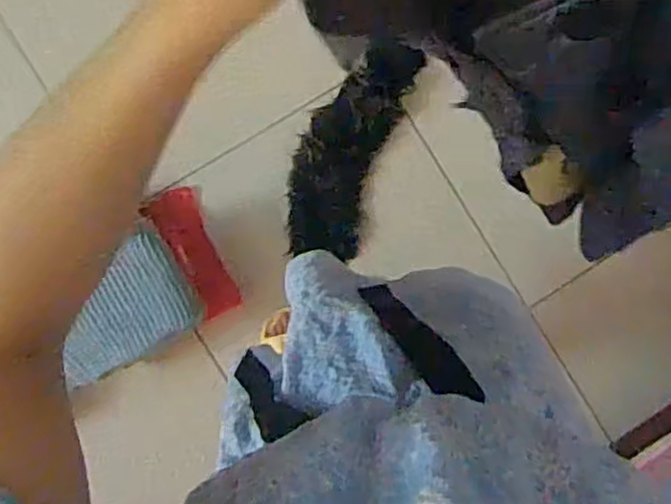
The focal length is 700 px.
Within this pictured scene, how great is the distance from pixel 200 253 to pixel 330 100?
1.370 feet

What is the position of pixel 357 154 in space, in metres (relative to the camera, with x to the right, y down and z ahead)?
(0.044, -0.198, 1.420)

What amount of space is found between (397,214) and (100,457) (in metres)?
0.729

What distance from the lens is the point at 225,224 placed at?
4.602ft

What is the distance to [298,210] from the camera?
1.423m

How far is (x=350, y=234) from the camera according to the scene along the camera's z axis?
4.694ft

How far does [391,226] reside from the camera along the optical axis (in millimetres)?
1451

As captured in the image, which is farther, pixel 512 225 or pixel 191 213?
pixel 512 225

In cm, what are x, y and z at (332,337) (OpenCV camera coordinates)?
(-0.3, 7.1, 58.4)

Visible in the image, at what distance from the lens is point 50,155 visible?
0.967 feet

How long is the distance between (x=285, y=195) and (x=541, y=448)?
1118 mm

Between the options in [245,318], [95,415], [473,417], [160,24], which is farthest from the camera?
[245,318]

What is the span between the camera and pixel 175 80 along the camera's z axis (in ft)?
0.985

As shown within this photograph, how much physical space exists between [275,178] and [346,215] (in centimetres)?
16.3

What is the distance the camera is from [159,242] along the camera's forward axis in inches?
48.54

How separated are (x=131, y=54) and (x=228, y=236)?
112.6 centimetres

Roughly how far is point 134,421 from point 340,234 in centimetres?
53.2

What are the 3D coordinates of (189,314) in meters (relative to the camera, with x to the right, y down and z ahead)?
(-0.269, 0.115, 1.296)

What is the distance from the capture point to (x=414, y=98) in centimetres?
141.2

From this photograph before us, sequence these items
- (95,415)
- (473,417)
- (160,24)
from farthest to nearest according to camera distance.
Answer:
(95,415), (473,417), (160,24)

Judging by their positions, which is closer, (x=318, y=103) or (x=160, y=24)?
(x=160, y=24)

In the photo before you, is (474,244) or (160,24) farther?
(474,244)

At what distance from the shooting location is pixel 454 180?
144.4cm
